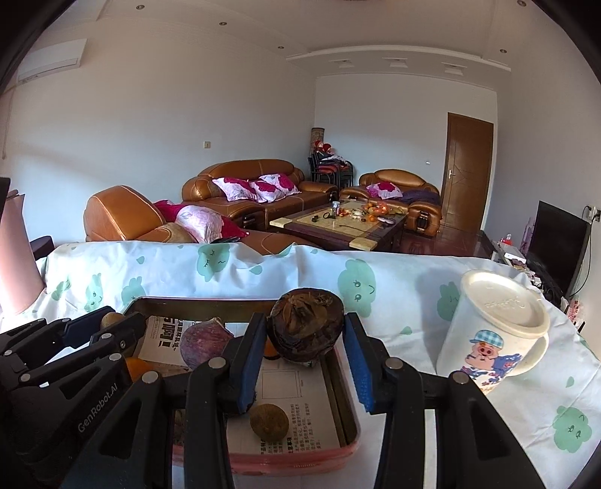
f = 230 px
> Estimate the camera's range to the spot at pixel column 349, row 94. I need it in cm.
~358.4 centimeters
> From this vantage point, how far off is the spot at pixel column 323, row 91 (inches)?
~149.1 inches
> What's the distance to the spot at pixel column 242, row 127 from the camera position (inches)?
~110.0 inches
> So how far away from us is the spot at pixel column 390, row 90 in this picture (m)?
~3.186 meters
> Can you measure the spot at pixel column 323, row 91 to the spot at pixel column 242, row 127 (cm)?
~222.7 centimeters
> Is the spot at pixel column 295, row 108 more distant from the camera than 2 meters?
yes
